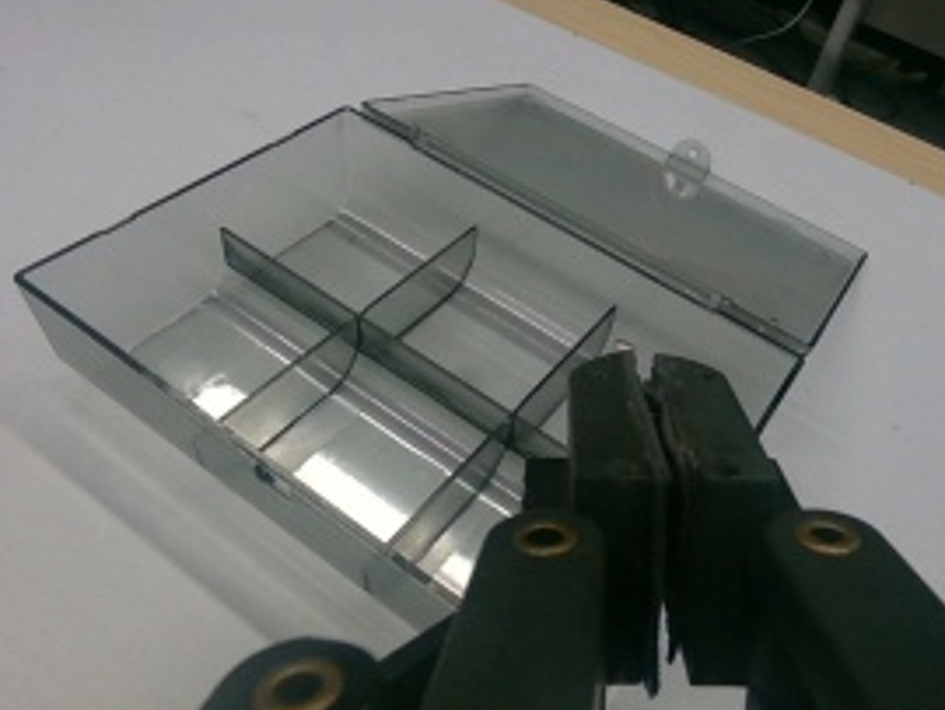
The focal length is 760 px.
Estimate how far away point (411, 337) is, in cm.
26.3
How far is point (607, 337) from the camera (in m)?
0.272
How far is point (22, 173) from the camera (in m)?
0.286
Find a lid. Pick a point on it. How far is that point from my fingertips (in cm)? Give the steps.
Where the fingertips would meet: pixel (636, 417), depth: about 11.2 cm
Lid: pixel (635, 197), depth: about 33.5 cm
Ahead = object depth - fingertip depth = 33.5 - 11.2 = 22.3 cm
Right of the fingertips: about 1.7 cm
Down from the fingertips: about -8.4 cm
Distance = sqrt(ahead^2 + right^2 + down^2) = sqrt(22.3^2 + 1.7^2 + (-8.4)^2) = 23.9 cm
